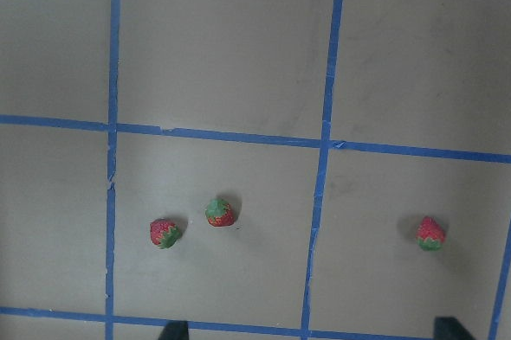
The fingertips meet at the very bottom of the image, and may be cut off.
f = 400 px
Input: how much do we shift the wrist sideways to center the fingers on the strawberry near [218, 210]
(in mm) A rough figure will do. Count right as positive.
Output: -81
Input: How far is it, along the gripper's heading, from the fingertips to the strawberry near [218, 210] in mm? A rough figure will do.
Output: 287
